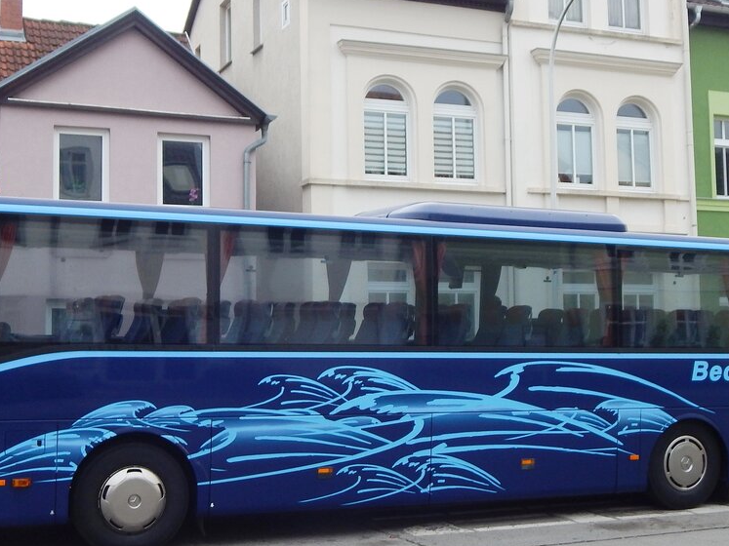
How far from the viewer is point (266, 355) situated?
9.95 meters

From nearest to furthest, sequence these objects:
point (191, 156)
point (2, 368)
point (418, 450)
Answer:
point (2, 368)
point (418, 450)
point (191, 156)

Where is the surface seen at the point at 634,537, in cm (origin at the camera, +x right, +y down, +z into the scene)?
(250, 246, 1064)

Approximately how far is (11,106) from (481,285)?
31.0ft

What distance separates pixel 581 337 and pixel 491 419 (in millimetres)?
1374

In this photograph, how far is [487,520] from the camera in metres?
11.7

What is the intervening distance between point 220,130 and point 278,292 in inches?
357

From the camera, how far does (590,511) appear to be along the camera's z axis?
12319mm

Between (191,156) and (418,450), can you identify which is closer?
(418,450)

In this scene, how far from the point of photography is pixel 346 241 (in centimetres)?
1044

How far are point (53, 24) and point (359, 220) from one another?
13.7m

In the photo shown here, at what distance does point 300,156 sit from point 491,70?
160 inches

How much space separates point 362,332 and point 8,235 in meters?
3.25

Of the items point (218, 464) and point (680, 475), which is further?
point (680, 475)

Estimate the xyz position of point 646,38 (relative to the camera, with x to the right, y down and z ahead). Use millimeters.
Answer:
(5490, -4570, 22540)

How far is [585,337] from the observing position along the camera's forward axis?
11650 mm

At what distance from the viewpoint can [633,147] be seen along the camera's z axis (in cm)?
2259

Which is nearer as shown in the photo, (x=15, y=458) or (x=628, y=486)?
(x=15, y=458)

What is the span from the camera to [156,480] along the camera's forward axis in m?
9.57

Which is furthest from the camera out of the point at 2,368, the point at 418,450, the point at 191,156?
the point at 191,156

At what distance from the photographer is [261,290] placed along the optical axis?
999cm

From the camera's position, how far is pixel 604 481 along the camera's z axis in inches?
465

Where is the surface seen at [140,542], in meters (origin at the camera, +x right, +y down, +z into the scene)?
(-1.88, 2.27, 9.51)
